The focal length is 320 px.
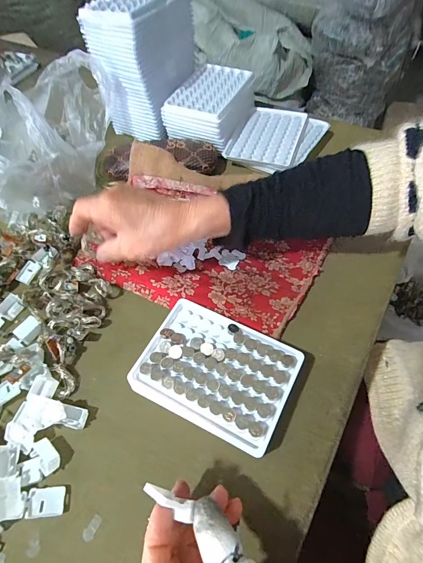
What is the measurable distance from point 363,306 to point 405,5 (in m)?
1.444

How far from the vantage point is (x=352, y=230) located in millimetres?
317

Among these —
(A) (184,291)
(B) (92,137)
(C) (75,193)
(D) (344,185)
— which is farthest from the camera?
(B) (92,137)

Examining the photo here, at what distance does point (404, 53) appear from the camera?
4.655ft

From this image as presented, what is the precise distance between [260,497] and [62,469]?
0.550 ft

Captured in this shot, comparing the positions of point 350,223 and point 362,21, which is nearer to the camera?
point 350,223

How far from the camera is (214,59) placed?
1405 millimetres

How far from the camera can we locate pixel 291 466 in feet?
0.850

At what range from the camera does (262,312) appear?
0.328m

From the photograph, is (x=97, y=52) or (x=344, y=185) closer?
(x=344, y=185)

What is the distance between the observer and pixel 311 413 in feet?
0.929

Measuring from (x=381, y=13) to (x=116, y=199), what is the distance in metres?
1.493

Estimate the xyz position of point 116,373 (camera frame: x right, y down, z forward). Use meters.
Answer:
(-0.094, 0.092, 0.312)

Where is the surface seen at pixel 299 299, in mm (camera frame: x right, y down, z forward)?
(92, 20, 337)

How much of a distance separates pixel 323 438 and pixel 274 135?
0.408m

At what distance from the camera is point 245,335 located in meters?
0.300

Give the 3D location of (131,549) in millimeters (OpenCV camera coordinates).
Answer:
(-61, 204, 233)

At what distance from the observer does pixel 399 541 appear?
9.85 inches

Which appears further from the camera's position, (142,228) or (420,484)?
(142,228)

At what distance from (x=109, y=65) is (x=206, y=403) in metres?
0.455

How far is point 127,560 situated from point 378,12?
170.1cm

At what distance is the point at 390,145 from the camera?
11.39 inches

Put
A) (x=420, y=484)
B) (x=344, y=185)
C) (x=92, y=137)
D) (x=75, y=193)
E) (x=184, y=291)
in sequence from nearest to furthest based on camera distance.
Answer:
(x=420, y=484) < (x=344, y=185) < (x=184, y=291) < (x=75, y=193) < (x=92, y=137)
